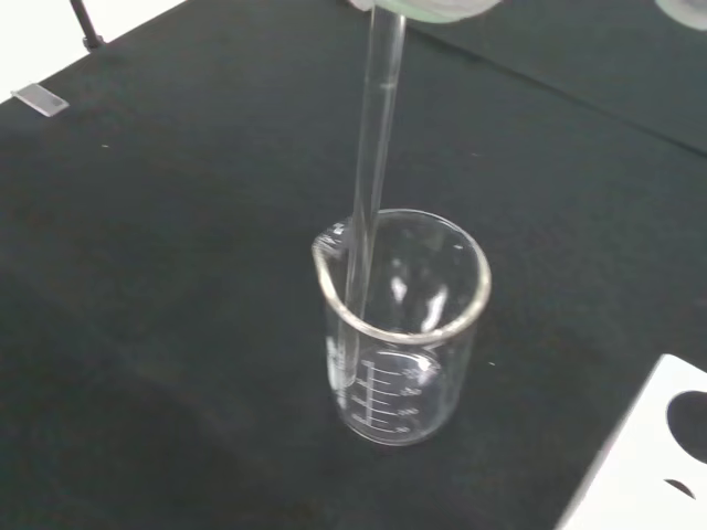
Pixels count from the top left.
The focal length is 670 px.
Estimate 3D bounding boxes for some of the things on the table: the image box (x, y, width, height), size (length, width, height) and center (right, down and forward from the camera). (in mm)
glass beaker: [313, 210, 177, 235]; [67, 67, 96]; [20, 33, 310] mm

